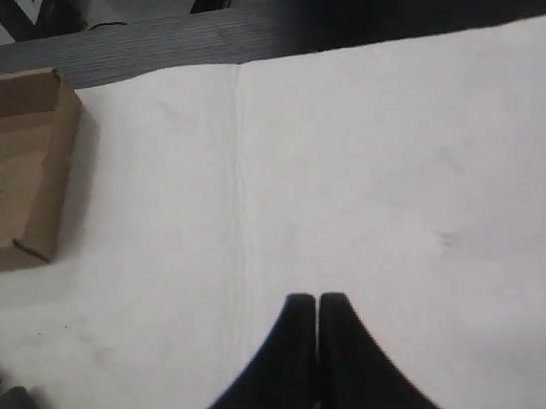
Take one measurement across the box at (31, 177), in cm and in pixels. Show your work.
Real size ≈ 15.8 cm
Opposite edges: (31, 70), (31, 267)
Size in the image = 267 - 70 = 197 px
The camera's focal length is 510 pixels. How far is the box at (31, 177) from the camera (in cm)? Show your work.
Distance from the camera = focal length × real size / size in the image = 510 × 15.8 / 197 = 40.9 cm
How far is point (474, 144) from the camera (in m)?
0.363
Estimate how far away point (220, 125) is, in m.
0.409
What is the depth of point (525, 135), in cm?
36.0
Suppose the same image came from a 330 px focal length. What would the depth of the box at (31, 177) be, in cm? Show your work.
Distance from the camera = focal length × real size / size in the image = 330 × 15.8 / 197 = 26.5 cm
